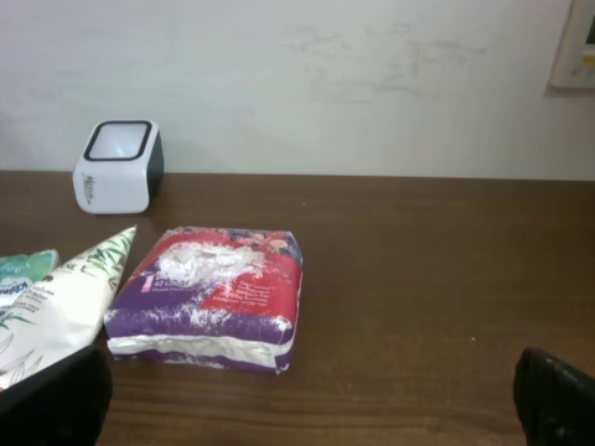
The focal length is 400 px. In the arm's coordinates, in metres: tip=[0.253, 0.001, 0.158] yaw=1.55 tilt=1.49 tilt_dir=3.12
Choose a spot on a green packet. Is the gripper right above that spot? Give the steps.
Green packet: pixel (20, 270)
Where the gripper would land: below the picture
Error right in the picture ≈ -0.258 m
Error up in the picture ≈ 0.221 m
Picture right, in the arm's axes = (cos(yaw), sin(yaw)) = (cos(1.55), sin(1.55)) = (0.021, 1.000)
Picture up, in the arm's axes = (-sin(yaw), cos(yaw)) = (-1.000, 0.021)
Move = error right × picture right + error up × picture up = -0.258 × (0.021, 1.000) + 0.221 × (-1.000, 0.021) = (-0.226, -0.253) m
Target = tip + move = (0.253, 0.001) + (-0.226, -0.253) = (0.027, -0.252) m
Length of the move = √((-0.226)² + (-0.253)²) = 0.339 m
Lined up (within 0.02 m)? 0.339 ≥ 0.02, so no
